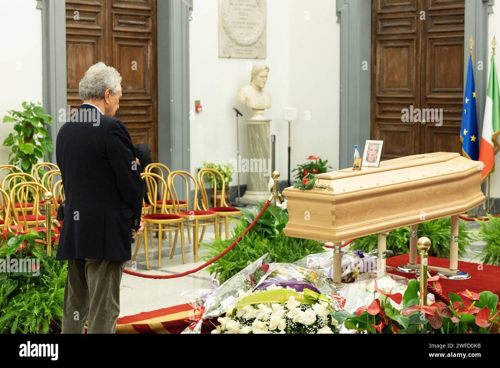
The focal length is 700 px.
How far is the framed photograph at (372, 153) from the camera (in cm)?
521.9
